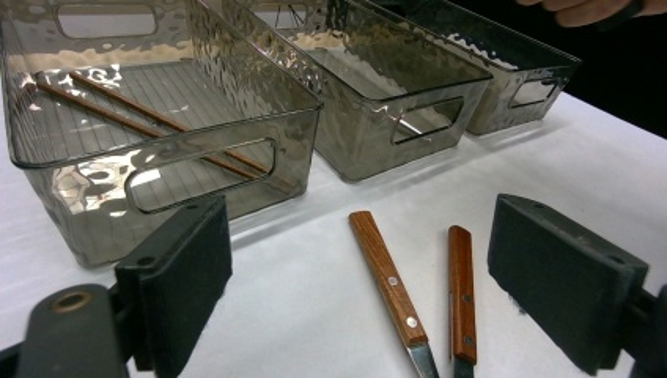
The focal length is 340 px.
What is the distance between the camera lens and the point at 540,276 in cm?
7.0

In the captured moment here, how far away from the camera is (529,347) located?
19.9 centimetres

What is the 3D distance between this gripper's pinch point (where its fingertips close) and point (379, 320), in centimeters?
10.9

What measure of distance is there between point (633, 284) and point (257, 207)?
0.686ft

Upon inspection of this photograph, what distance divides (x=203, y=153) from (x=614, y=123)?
0.544m

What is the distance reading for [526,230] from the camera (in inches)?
2.89

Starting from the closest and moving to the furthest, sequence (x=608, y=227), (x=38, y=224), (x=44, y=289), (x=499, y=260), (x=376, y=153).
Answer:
(x=499, y=260)
(x=44, y=289)
(x=38, y=224)
(x=376, y=153)
(x=608, y=227)

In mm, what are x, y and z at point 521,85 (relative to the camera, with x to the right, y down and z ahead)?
(194, -107, 350)

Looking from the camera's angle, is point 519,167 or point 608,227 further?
point 519,167

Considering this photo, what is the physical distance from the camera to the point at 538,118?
428mm

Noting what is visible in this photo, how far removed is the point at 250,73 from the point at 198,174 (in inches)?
3.72

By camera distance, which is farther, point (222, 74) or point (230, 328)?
point (222, 74)

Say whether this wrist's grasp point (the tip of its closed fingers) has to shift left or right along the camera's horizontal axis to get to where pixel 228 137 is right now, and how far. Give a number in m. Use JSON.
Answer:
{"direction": "left", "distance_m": 0.066}

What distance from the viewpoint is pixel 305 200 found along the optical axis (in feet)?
0.852

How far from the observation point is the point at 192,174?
0.259 meters

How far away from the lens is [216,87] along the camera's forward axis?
0.359 meters

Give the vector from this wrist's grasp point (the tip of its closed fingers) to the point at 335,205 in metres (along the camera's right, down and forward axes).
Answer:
(-0.008, 0.005, 0.148)

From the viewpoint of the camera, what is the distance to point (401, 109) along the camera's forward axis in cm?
25.3

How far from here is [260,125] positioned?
0.192m

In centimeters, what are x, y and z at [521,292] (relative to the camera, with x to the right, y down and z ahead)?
(4.3, 2.3, 7.7)

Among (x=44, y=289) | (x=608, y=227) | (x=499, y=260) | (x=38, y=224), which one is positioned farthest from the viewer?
(x=608, y=227)

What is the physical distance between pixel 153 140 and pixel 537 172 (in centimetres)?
34.5

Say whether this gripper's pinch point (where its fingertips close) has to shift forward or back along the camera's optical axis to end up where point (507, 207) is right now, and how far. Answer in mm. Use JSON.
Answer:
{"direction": "back", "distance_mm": 34}

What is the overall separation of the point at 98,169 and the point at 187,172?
0.106m

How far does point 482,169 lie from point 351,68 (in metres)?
0.228

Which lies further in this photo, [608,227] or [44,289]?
[608,227]

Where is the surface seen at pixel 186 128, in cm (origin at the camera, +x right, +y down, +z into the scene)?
(-12.8, -5.3, 29.7)
